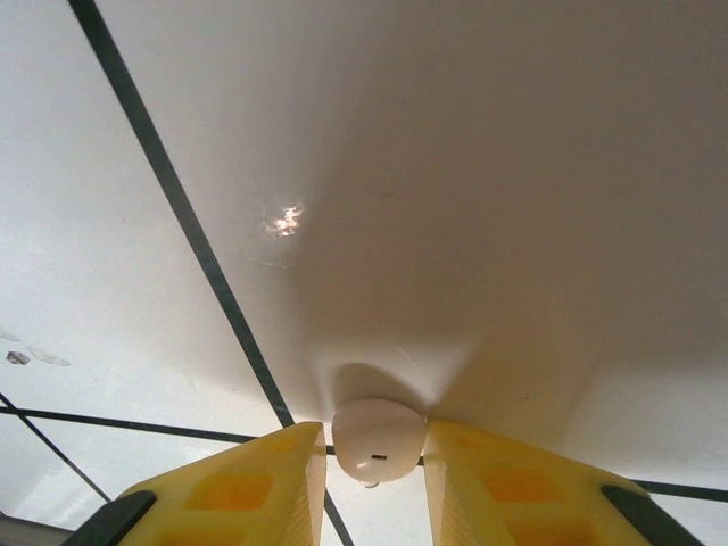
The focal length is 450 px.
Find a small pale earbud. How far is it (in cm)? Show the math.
Location: (381, 449)
Endpoints: (333, 441), (424, 441)
Size in pixels = 424 - 333 = 91 px
True size: about 1.8 cm
Depth = focal length * true size / size in pixels = 450 * 1.8 / 91 = 8.9 cm
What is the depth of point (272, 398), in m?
0.10
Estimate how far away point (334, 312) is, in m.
0.08
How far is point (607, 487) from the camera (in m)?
0.06
